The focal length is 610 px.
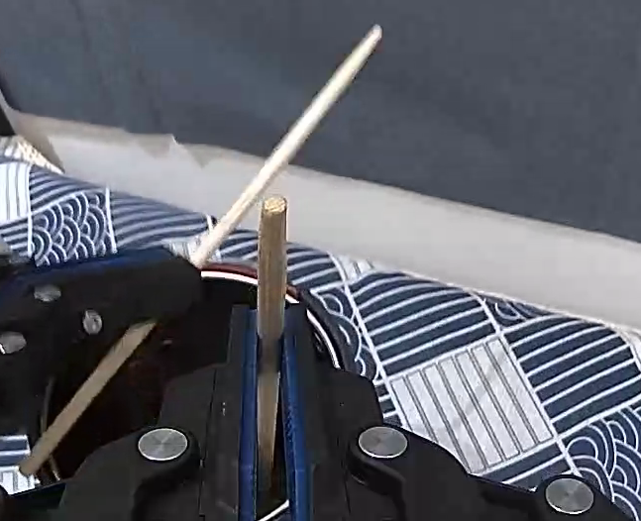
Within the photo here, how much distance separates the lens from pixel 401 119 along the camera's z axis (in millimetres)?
384

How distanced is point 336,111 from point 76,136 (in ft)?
0.979

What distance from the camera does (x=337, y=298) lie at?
0.392m

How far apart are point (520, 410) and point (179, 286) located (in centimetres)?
23.4

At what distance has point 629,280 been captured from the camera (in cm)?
37.7

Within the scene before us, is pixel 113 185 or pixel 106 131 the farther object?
pixel 113 185

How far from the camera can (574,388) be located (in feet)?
1.089

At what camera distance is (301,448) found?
88 mm

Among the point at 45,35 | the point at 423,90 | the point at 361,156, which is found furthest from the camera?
the point at 45,35

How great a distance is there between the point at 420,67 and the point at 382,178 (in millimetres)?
105

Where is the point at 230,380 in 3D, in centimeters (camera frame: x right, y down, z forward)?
(-1.5, 2.1, 10.1)

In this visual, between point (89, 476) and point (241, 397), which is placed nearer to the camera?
point (89, 476)

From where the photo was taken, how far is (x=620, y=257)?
0.387m

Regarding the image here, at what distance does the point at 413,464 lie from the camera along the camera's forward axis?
0.081m

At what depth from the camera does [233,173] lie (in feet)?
1.637

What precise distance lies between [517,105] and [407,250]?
14.4 centimetres

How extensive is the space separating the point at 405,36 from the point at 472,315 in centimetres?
17.3

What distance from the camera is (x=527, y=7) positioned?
0.288m

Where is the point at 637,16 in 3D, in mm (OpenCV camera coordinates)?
(165, -117, 263)

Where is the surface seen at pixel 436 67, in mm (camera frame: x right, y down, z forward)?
(70, -111, 342)

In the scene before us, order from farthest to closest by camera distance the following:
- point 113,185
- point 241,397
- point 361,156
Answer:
point 113,185 > point 361,156 > point 241,397

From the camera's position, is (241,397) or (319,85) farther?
(319,85)
